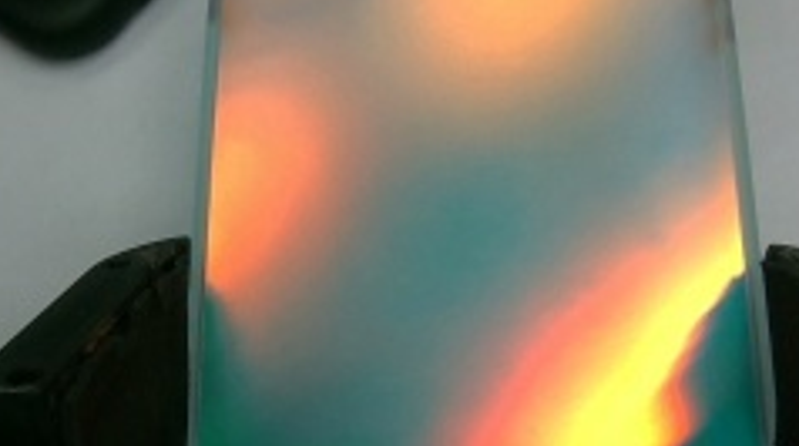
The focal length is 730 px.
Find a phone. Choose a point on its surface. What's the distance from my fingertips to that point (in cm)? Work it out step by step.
Where the fingertips would meet: pixel (468, 310), depth ≈ 11.4 cm
Phone: pixel (485, 276), depth ≈ 8.4 cm
Ahead = object depth − fingertip depth = 8.4 − 11.4 = -3.0 cm
Right of the fingertips ≈ -0.1 cm
Down from the fingertips ≈ -0.6 cm
Total distance = √(ahead² + right² + down²) = √((-3.0)² + (-0.1)² + (-0.6)²) = 3.1 cm
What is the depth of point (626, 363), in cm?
8.1
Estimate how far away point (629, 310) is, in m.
0.083
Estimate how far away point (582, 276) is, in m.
0.083
